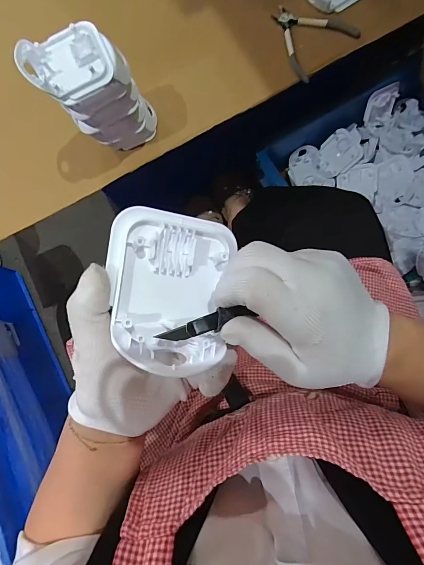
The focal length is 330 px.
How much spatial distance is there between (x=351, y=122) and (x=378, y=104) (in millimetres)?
61

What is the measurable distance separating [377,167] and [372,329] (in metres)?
0.664

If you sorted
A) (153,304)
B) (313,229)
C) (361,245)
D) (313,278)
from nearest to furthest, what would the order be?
(313,278) < (153,304) < (361,245) < (313,229)

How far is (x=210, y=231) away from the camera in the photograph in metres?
0.238

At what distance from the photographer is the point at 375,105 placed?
0.732 metres

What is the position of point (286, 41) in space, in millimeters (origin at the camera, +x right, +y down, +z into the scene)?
(124, -402, 555)

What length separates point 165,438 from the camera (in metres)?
0.428

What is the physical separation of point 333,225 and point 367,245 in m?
0.072

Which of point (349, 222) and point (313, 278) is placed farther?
point (349, 222)

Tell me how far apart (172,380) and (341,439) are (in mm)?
134

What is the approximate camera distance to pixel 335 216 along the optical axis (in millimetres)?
548

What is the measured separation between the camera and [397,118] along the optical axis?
0.780m

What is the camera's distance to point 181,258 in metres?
0.229

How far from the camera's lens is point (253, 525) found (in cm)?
22.7

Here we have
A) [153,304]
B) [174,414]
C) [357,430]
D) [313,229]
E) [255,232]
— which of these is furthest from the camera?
[255,232]

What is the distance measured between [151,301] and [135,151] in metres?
0.432

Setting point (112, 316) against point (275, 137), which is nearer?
point (112, 316)

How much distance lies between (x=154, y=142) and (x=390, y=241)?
555 mm

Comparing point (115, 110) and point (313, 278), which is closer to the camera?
point (313, 278)

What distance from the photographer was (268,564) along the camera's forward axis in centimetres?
20.0

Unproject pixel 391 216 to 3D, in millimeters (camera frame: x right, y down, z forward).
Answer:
(418, -154, 776)

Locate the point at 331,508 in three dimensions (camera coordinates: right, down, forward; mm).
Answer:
(77, 146, 214)

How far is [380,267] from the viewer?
446mm
